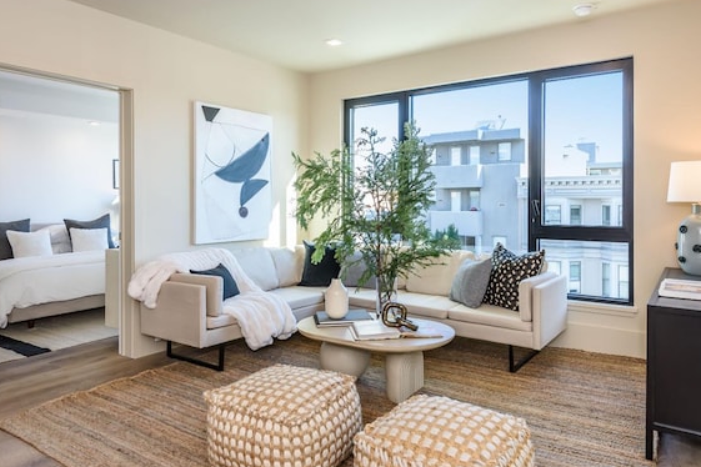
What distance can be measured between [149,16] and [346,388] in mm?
3130

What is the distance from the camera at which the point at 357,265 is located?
181 inches

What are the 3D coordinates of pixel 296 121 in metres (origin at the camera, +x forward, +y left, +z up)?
(5.52, 0.58, 1.21)

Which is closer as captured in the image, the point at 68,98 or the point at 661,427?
the point at 661,427

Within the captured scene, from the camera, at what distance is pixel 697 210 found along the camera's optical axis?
3431 mm

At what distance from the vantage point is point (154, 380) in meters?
3.46

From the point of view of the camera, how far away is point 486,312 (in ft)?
12.0

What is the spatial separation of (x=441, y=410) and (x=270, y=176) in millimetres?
3555

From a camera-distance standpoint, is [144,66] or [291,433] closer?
[291,433]

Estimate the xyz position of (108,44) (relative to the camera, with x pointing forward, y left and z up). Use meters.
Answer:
(3.75, 1.79, 1.40)

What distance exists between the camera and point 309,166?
3.29 m

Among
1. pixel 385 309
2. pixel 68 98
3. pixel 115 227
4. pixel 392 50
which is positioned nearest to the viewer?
pixel 385 309

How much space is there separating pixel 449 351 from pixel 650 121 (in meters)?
2.32

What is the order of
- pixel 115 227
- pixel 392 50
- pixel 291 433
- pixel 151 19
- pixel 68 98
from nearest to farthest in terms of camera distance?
pixel 291 433 → pixel 151 19 → pixel 392 50 → pixel 68 98 → pixel 115 227

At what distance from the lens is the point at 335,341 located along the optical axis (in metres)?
3.01

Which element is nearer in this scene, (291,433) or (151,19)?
(291,433)

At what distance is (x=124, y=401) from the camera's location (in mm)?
3076

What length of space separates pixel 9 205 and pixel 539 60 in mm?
6438

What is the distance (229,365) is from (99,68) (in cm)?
238

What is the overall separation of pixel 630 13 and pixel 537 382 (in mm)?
2798

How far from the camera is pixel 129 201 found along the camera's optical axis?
398 cm

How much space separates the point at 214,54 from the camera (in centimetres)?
455

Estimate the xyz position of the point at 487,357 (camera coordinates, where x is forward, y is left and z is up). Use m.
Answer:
(3.94, -1.07, -0.97)
